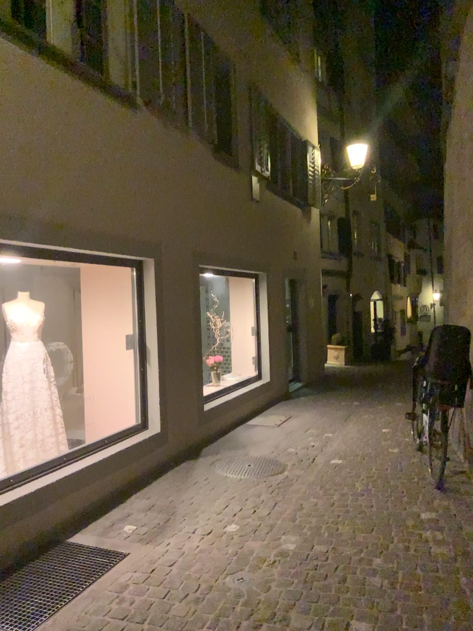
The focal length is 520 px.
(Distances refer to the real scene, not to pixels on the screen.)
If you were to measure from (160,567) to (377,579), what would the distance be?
1.27m

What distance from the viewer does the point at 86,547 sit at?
3.46 m

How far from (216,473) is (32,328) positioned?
7.00ft

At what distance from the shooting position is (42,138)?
3.71 meters

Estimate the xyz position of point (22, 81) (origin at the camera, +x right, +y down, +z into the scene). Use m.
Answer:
(-1.43, -1.53, 3.53)

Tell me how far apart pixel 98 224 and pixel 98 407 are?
1600 millimetres

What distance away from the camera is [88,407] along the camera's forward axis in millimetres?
4574

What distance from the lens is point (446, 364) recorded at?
4.14m

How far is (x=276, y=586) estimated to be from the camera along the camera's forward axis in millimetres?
2906

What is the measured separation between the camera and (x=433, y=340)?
4188 millimetres

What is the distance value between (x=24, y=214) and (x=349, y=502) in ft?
10.3

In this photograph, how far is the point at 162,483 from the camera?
460 cm

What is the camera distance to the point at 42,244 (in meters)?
3.71

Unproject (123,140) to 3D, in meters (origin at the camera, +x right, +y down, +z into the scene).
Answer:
(-1.00, -1.50, 4.69)

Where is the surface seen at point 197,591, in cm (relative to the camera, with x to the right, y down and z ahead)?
(-21, 157, 291)

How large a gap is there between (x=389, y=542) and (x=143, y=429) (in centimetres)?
250

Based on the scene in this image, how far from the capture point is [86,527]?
148 inches

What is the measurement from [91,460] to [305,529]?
5.78 feet
